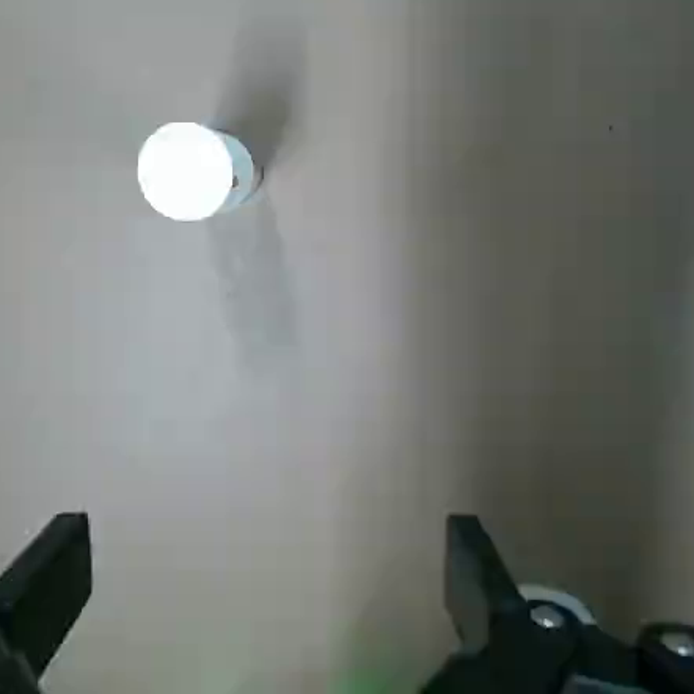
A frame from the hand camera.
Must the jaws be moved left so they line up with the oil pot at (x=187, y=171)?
yes
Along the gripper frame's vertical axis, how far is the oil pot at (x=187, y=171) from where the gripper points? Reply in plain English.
The gripper's vertical error to the oil pot at (x=187, y=171), expressed in its own frame, is 11.7 cm up.
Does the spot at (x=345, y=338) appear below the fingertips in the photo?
No.
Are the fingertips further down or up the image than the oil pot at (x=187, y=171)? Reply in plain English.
In the image, the fingertips appear further down.
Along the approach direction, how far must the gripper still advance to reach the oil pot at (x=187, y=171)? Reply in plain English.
The approach depth from the fingertips to the oil pot at (x=187, y=171) is about 23.7 cm.
